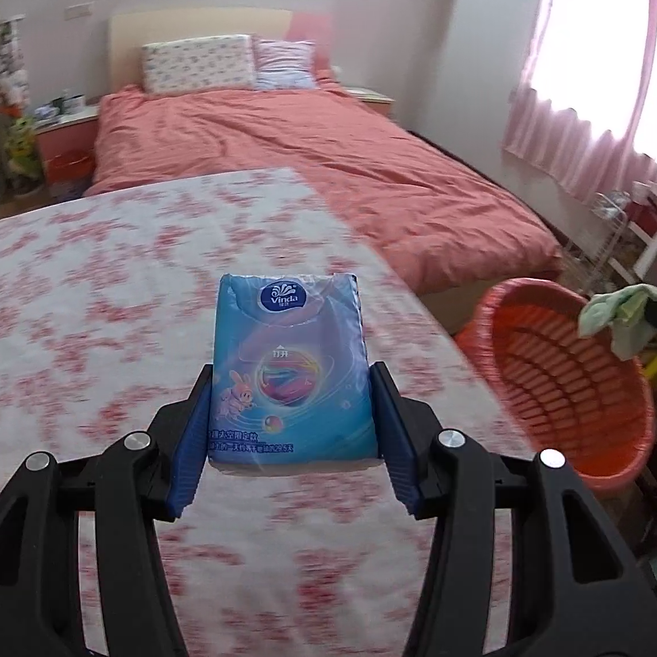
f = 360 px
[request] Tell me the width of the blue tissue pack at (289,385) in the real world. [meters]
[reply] 0.048 m.
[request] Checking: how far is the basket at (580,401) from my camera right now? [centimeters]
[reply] 36.1 cm.
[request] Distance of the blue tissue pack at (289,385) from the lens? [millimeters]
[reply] 104 mm.
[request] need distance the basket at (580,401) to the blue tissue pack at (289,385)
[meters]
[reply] 0.497 m.
